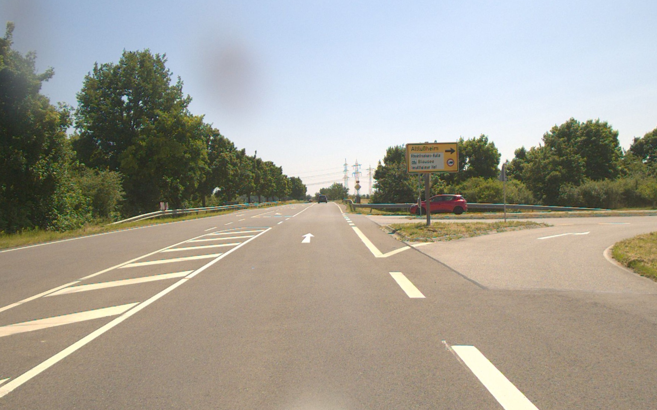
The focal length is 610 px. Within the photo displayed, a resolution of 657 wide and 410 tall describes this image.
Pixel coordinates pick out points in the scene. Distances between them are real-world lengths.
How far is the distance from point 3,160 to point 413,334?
82.1ft

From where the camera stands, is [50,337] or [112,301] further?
[112,301]

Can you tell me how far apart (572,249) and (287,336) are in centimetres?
1294

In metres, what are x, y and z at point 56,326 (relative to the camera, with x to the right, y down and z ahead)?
(-3.19, 1.36, 7.20)

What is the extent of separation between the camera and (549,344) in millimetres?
6403

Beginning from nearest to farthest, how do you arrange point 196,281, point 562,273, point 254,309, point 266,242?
point 254,309, point 196,281, point 562,273, point 266,242

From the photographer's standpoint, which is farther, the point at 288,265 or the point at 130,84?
the point at 130,84

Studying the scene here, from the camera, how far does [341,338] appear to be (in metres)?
6.73

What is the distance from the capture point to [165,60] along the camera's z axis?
1894 inches

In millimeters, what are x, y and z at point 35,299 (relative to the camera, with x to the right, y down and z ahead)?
(-4291, 1325, 8990)

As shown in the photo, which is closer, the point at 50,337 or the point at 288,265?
the point at 50,337

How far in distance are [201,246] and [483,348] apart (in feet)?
43.1

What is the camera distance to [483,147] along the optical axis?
2982 inches

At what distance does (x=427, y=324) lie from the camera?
740cm

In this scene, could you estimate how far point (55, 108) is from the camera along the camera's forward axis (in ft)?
92.4

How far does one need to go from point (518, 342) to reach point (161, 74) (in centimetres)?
4483

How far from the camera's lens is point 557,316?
311 inches

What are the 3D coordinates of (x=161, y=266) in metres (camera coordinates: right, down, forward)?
(-3.57, 1.27, 13.11)

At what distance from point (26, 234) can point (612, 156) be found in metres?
73.2

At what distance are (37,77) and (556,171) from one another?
5372cm

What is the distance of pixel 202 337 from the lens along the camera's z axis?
657 centimetres

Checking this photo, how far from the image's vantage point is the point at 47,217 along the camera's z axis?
99.4 feet

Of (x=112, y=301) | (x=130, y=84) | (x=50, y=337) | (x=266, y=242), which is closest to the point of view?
(x=50, y=337)
